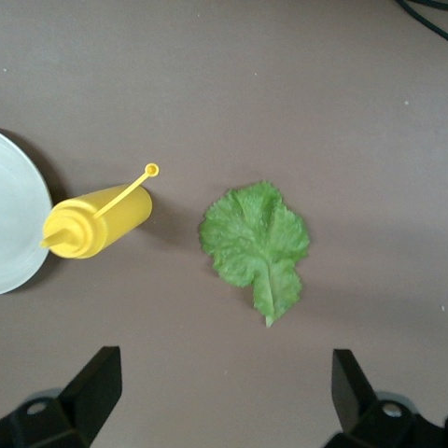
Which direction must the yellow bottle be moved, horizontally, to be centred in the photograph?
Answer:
right
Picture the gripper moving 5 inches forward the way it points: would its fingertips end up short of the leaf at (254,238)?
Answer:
yes
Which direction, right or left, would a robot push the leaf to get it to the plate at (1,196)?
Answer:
left
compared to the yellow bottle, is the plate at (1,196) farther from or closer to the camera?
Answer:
farther
